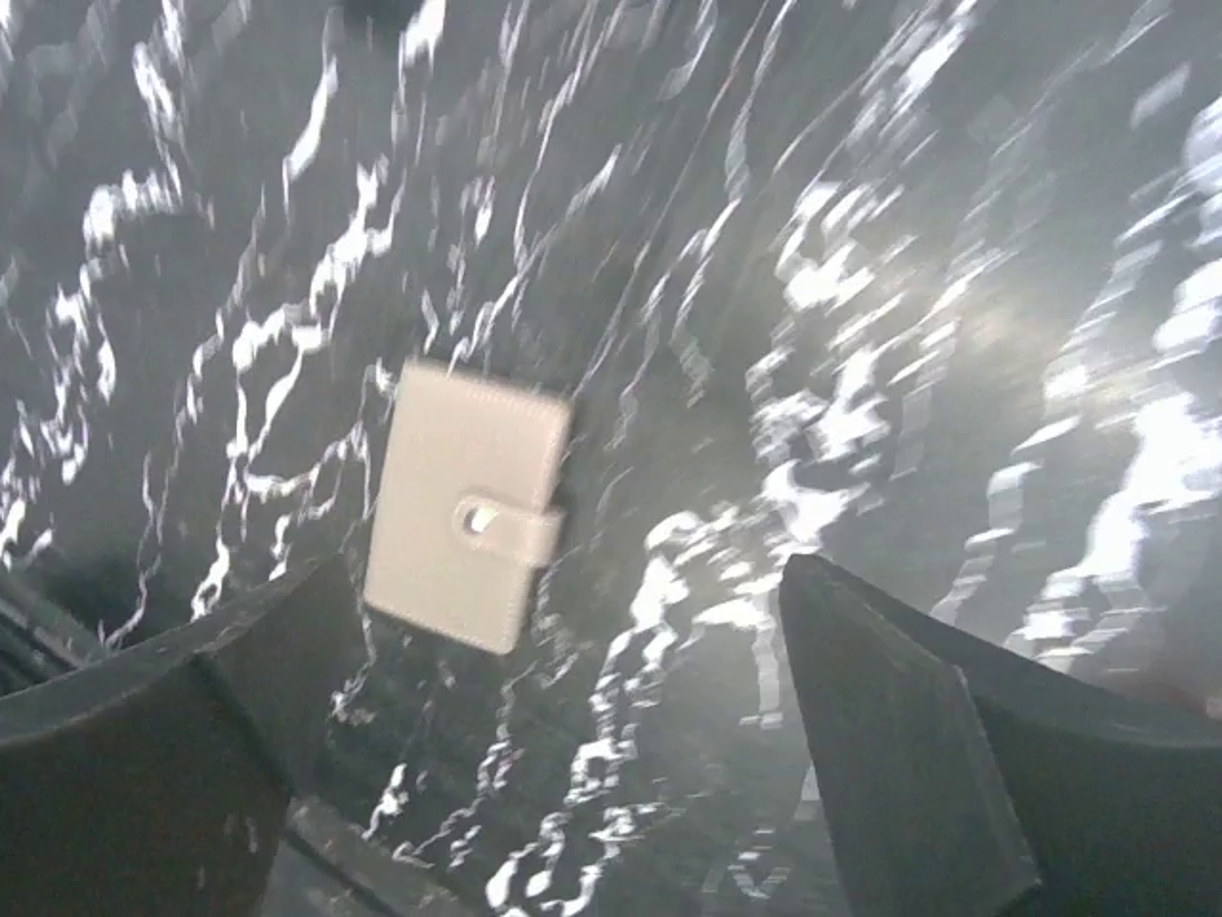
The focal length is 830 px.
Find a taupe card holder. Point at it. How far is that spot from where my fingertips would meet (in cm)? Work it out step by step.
Where the fingertips would meet: at (563, 573), depth ≈ 14.9 cm
Taupe card holder: at (468, 520), depth ≈ 34.2 cm
Ahead = object depth - fingertip depth = 34.2 - 14.9 = 19.3 cm
Right of the fingertips ≈ -4.2 cm
Down from the fingertips ≈ 0.3 cm
Straight-line distance = sqrt(ahead^2 + right^2 + down^2) = sqrt(19.3^2 + (-4.2)^2 + 0.3^2) = 19.8 cm
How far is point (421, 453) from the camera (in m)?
0.349
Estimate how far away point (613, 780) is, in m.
0.355
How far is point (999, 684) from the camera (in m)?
0.084
